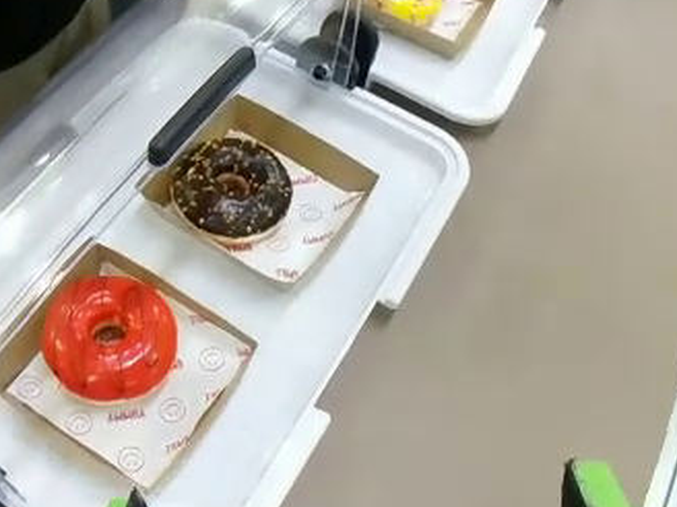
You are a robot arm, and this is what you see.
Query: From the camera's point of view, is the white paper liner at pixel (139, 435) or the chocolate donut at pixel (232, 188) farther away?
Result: My answer is the chocolate donut.
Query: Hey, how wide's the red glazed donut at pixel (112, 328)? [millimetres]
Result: That'd be about 91 mm.
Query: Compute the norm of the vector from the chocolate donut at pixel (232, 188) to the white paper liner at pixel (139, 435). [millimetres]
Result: Straight line: 201 mm.
